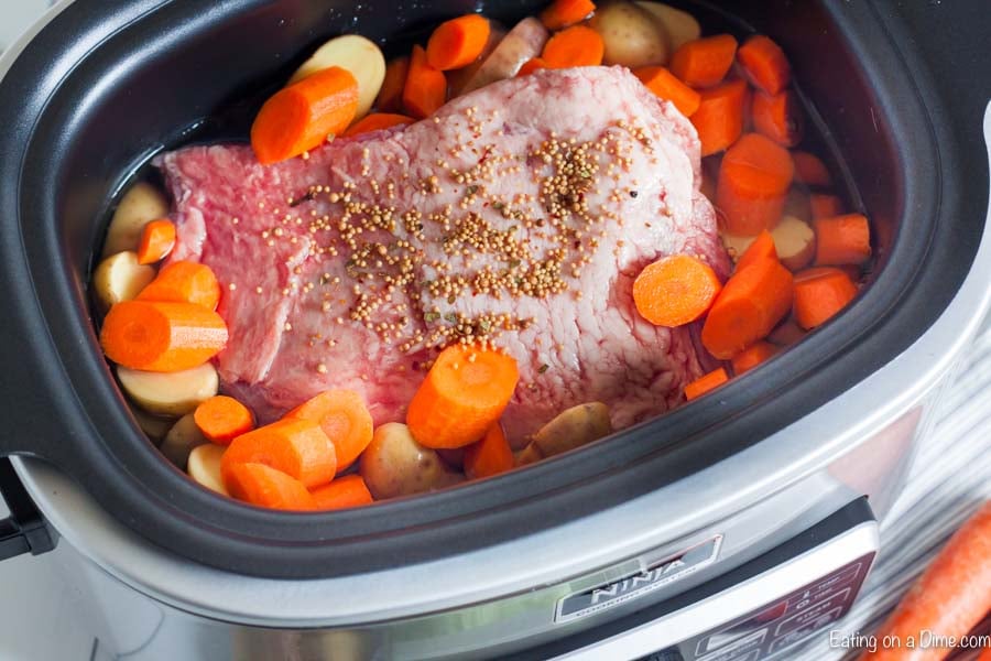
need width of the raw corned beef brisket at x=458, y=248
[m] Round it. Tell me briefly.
About 0.13 m across.
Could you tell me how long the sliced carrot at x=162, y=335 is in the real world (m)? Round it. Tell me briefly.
around 0.05 m
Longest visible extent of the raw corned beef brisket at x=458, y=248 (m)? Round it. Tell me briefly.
0.21 m, roughly.
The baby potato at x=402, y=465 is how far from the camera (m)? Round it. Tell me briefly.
Close to 0.62 m.
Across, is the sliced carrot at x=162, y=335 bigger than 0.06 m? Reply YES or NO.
NO
